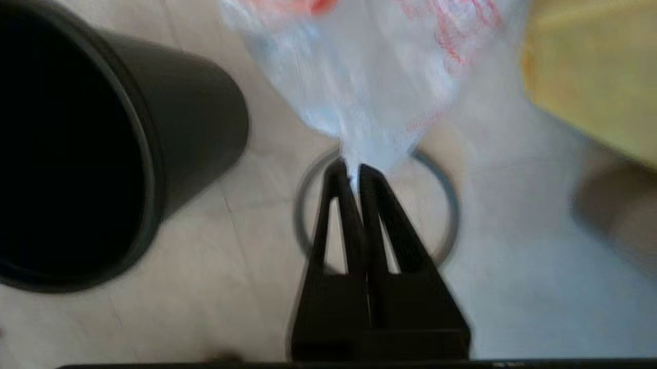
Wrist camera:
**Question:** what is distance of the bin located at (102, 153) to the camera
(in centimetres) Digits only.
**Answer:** 45.0

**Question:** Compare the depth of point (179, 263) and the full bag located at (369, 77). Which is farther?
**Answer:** point (179, 263)

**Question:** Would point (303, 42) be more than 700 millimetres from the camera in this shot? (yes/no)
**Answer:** no

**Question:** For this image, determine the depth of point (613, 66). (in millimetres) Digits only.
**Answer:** 306

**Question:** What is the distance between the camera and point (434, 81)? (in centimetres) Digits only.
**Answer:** 36.4

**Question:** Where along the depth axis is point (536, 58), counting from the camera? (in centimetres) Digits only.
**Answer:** 37.8

